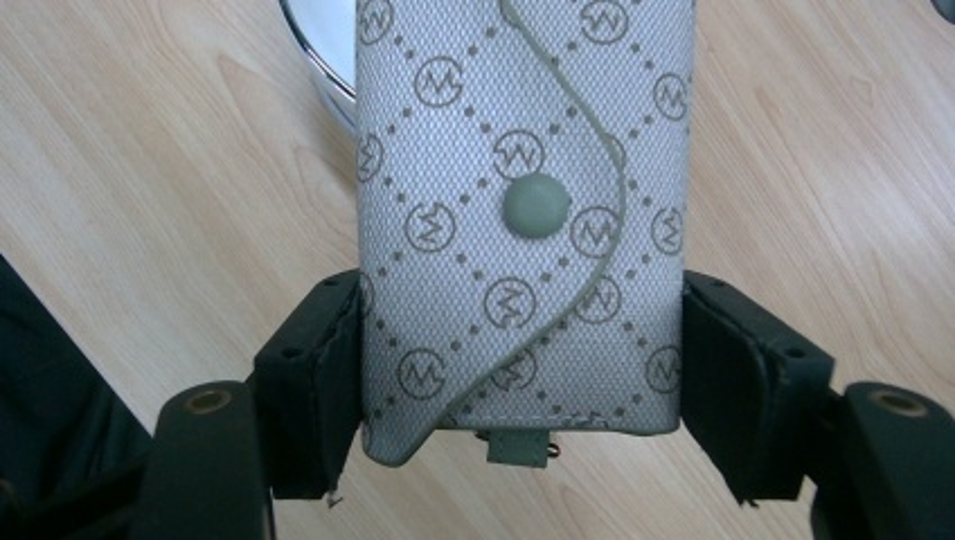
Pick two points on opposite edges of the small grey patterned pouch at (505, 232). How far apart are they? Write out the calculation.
Real size ≈ 5.4 cm
Edge pixels: (361, 232), (681, 232)
Apparent size = 681 - 361 = 320 px
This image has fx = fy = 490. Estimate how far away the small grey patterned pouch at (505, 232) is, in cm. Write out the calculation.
Distance = focal length × real size / apparent size = 490 × 5.4 / 320 = 8.3 cm
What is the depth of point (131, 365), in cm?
22.2
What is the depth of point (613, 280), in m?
0.081
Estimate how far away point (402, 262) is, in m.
0.081
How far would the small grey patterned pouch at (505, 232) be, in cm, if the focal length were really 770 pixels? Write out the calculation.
Distance = focal length × real size / apparent size = 770 × 5.4 / 320 = 13.0 cm
